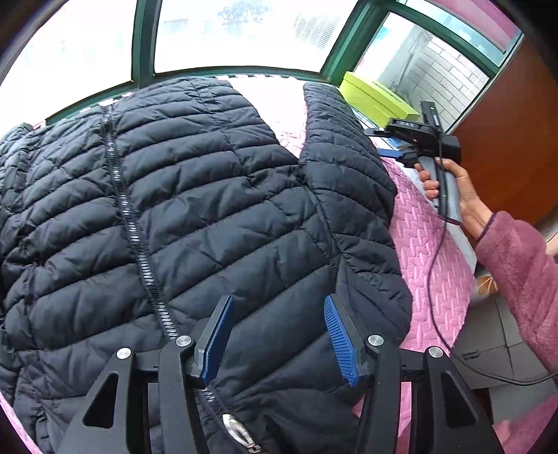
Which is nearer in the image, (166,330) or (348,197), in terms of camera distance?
(166,330)

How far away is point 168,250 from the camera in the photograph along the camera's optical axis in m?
0.176

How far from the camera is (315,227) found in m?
0.212

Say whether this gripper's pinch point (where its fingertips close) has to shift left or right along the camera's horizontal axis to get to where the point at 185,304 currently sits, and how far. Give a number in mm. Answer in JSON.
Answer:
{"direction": "left", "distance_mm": 74}

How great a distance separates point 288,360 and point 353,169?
0.237m

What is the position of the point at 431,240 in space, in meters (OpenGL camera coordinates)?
(0.299, 0.003, -0.346)

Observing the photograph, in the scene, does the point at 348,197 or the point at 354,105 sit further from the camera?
the point at 354,105

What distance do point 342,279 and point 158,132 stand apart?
0.923ft

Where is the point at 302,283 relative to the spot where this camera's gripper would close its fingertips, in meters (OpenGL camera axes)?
(0.022, -0.002, -0.057)

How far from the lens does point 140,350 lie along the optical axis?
13.1cm

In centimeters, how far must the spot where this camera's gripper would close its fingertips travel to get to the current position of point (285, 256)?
6.6

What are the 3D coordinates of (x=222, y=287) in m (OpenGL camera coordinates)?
(-0.044, -0.037, -0.169)

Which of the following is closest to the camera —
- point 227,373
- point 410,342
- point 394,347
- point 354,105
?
point 394,347

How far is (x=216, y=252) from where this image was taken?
18.3 cm

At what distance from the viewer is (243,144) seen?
0.263 m

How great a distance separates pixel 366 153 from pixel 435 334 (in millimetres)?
302

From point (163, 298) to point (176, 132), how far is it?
0.208 m

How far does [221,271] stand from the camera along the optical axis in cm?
17.7

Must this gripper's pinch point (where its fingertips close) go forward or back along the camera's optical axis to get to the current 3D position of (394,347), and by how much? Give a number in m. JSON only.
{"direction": "back", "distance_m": 0.063}

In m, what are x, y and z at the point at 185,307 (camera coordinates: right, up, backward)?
(-0.074, -0.053, -0.158)

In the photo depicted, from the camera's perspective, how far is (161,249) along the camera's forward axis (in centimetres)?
17.6

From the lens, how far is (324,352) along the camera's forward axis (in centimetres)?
16.9

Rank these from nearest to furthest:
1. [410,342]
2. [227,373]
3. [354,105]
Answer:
1. [227,373]
2. [410,342]
3. [354,105]

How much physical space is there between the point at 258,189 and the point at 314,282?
11.5 centimetres

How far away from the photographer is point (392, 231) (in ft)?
1.046

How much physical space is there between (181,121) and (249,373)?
30.5 cm

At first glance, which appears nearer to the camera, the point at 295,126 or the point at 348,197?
the point at 348,197
